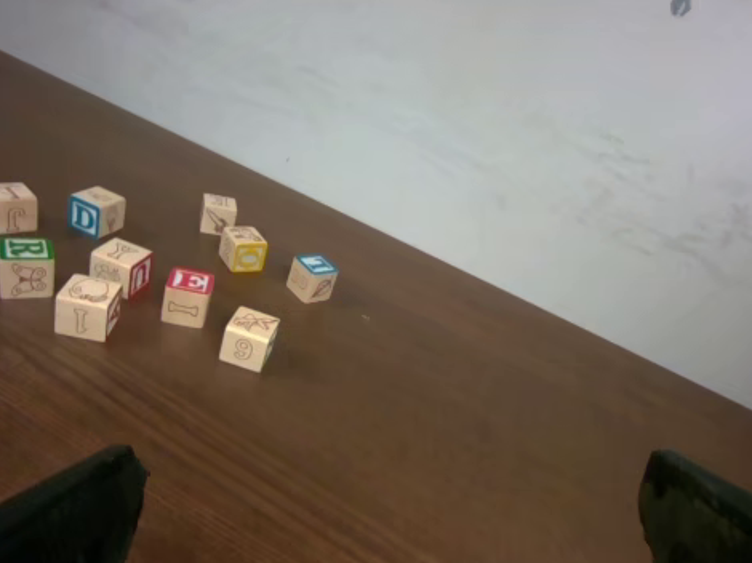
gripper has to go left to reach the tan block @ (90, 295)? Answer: Yes
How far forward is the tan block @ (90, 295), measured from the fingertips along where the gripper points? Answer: Approx. 0.222 meters
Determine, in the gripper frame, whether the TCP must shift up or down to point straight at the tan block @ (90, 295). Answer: Down
